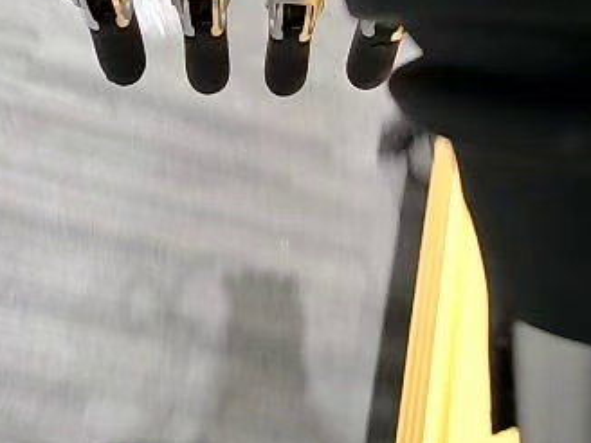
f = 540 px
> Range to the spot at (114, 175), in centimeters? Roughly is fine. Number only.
58
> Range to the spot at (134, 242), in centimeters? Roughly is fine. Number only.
57
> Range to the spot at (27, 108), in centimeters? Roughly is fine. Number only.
58
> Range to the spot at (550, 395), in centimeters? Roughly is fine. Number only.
7
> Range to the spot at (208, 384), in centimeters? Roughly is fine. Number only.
55
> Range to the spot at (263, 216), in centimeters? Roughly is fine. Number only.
61
